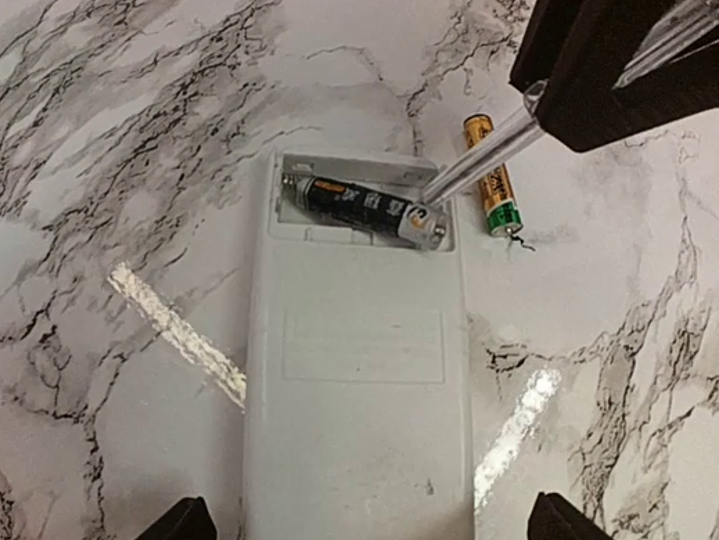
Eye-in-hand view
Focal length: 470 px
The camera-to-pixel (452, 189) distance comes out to 112 mm.
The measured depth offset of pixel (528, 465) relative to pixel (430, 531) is 29 mm.
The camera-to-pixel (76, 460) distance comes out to 101 mm.
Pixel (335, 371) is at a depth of 103 mm.
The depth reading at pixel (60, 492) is 96 mm.
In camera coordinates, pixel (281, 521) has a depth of 88 mm.
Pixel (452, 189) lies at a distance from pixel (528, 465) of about 80 mm.
